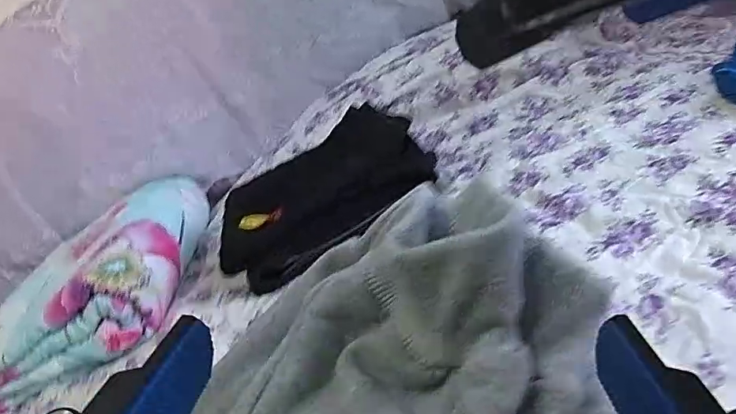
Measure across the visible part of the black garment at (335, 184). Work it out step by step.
Actual span ≈ 27.6 cm
Opposite edges: (220, 264), (408, 134)
Span in pixels = sqrt((408 - 220)^2 + (264 - 134)^2) = 229 px
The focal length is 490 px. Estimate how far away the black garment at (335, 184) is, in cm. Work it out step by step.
Distance from the camera = focal length * actual span / span in pixels = 490 * 27.6 / 229 = 59.1 cm
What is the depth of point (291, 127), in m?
0.878
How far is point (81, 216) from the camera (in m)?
0.833
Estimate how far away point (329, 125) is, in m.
0.819
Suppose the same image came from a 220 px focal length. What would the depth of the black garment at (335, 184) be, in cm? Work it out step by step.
Distance from the camera = focal length * actual span / span in pixels = 220 * 27.6 / 229 = 26.5 cm
